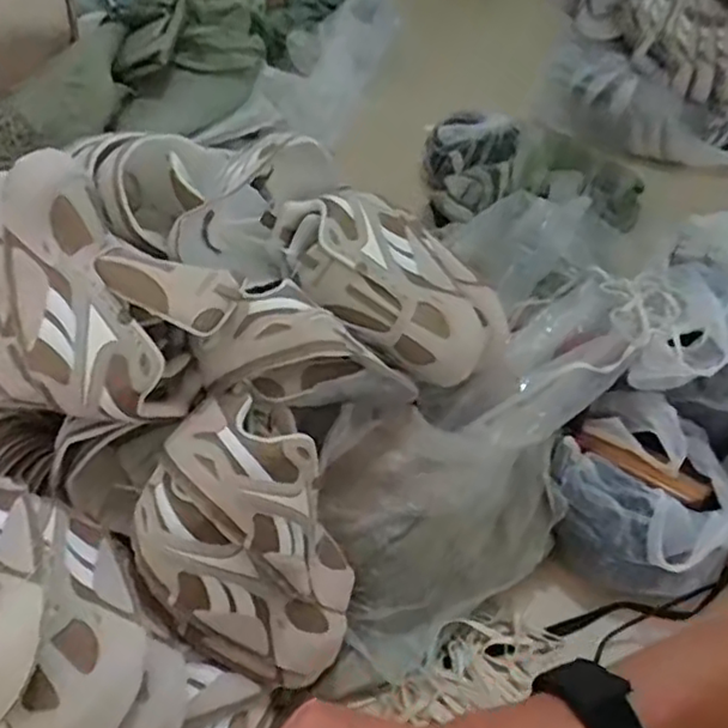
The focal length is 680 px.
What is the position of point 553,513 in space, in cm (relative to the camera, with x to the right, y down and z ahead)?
(21.4, 16.8, 76.5)

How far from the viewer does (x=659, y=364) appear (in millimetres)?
793

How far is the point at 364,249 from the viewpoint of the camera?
72.7 centimetres

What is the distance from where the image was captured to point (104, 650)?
1.804ft

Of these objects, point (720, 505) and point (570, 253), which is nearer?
point (720, 505)

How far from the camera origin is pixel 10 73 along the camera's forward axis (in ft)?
4.411

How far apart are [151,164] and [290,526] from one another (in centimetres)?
44.9

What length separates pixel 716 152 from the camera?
4.953ft

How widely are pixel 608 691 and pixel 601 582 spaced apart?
0.546m

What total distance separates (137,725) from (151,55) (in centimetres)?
113.2

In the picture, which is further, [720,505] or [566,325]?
[566,325]

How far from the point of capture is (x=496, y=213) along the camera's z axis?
101.2 cm

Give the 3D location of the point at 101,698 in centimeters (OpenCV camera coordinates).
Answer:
(-20.6, 26.2, 53.1)

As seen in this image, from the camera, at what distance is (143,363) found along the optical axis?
0.594 meters

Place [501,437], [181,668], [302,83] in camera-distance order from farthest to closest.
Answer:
[302,83]
[501,437]
[181,668]

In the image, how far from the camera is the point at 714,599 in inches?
30.21

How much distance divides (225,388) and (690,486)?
0.527 meters

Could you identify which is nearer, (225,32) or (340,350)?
(340,350)

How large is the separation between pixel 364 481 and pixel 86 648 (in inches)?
12.31

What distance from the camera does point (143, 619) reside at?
0.579m

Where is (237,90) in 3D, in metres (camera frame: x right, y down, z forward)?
(-0.237, -0.514, 1.276)

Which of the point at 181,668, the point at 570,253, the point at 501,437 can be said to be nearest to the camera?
the point at 181,668

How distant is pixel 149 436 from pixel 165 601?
198 millimetres
